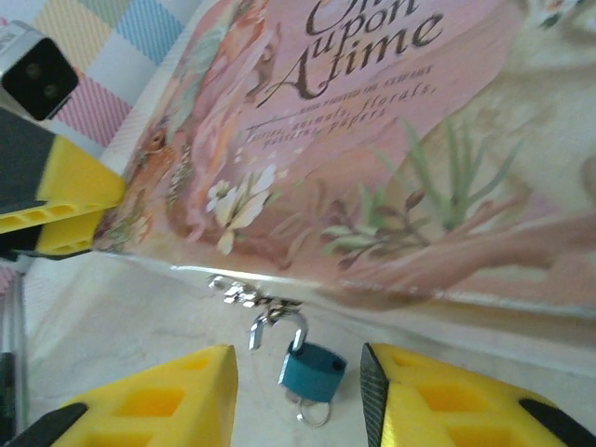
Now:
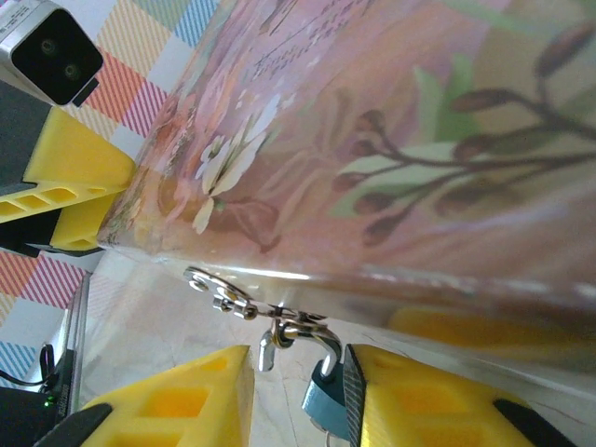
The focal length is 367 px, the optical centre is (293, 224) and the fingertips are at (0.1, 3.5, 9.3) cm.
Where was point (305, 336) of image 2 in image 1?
[284, 318]
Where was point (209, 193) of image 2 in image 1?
[227, 226]
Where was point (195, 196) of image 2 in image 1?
[212, 225]
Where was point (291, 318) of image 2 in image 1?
[275, 305]
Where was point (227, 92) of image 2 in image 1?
[223, 144]
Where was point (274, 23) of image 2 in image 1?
[259, 98]
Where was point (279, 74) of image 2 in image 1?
[271, 148]
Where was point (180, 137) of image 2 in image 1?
[177, 169]
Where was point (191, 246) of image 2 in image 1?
[219, 262]
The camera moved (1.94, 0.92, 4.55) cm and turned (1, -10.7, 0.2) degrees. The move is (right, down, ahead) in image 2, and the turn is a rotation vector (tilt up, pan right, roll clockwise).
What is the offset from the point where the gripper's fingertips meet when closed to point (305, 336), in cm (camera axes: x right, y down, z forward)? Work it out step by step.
In image 1: (284, 318)
Lens distortion: small
Corrected for the turn = (284, 318) rotated by (-1, 10.7, -0.2) degrees = (354, 326)
Disparity in x = 354 - 305 = 49 px
Pixels from centre = 354 - 293 = 61 px
Depth = (focal length · move right - pixels from centre · move ahead) / disparity = (367 · 1.94 - 61 · 4.55) / 49 = (711.98 - 277.55) / 49 = 434.43 / 49 = 8.9 cm
Right of the camera = (x - centre x) · depth / focal length = (305 - 293) · 8.9 / 367 = 0.3 cm
Down from the camera = (y - centre y) · depth / focal length = (336 - 224) · 8.9 / 367 = 2.7 cm
Offset = (right, down, depth) - fingertips = (0.3, 2.7, 8.9) - (0.1, 3.5, 9.3) = (0.2, -0.8, -0.4) cm
Between the fingers? yes
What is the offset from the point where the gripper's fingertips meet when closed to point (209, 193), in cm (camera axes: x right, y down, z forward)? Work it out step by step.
In image 1: (227, 226)
Lens distortion: small
Corrected for the turn = (227, 226) rotated by (-1, 10.7, -0.2) degrees = (296, 232)
Disparity in x = 296 - 209 = 87 px
Pixels from centre = 296 - 293 = 3 px
Depth = (focal length · move right - pixels from centre · move ahead) / disparity = (367 · 1.94 - 3 · 4.55) / 87 = (711.98 - 13.65) / 87 = 698.33 / 87 = 8.0 cm
Right of the camera = (x - centre x) · depth / focal length = (209 - 293) · 8.0 / 367 = -1.8 cm
Down from the camera = (y - centre y) · depth / focal length = (193 - 224) · 8.0 / 367 = -0.7 cm
Offset = (right, down, depth) - fingertips = (-1.8, -0.7, 8.0) - (0.1, 3.5, 9.3) = (-1.9, -4.2, -1.3) cm
Between the fingers? no
